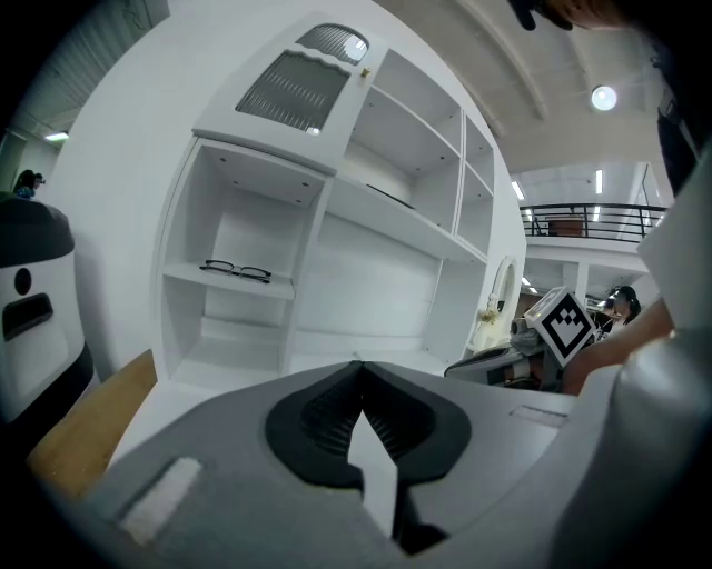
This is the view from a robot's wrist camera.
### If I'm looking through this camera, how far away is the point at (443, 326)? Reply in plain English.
Maybe 758 mm.

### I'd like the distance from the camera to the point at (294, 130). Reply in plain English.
That's 242 mm.

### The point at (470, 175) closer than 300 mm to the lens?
no

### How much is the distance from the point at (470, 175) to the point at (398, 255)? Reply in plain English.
Estimated: 451 mm.

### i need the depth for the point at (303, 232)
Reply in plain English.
I'd estimate 452 mm.

